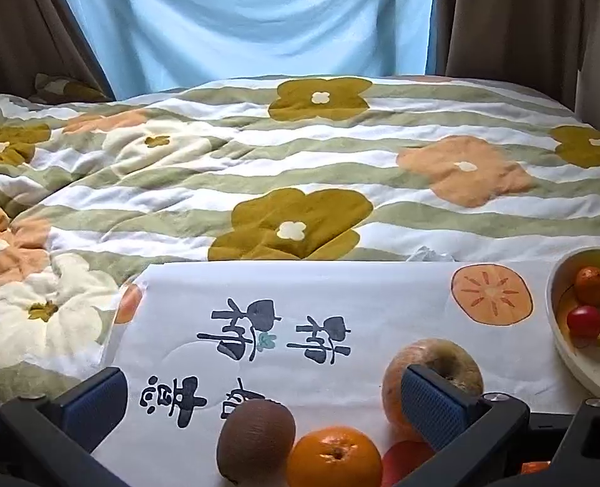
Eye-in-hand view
How far is the cherry tomato near [585, 321] away from the flowered quilt near [303, 172]?
My estimate is 26.7 inches.
How far is the russet apple near [441, 354] away from point [365, 295]?
My estimate is 5.4 inches.
How far is the printed cloth near [334, 296] away from the brown kiwi near [256, 438]?
My estimate is 6.8 inches.
